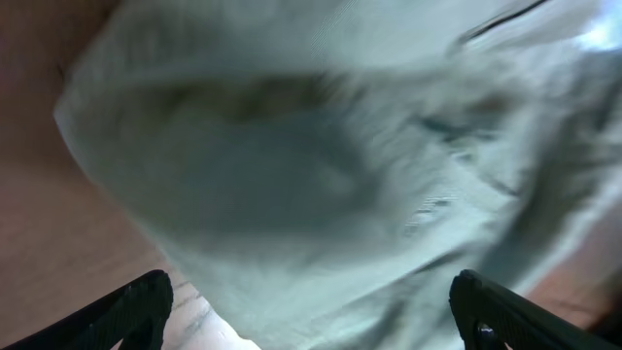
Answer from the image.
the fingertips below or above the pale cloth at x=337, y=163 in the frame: below
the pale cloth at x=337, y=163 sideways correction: 15mm right
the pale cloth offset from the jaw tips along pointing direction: 102mm
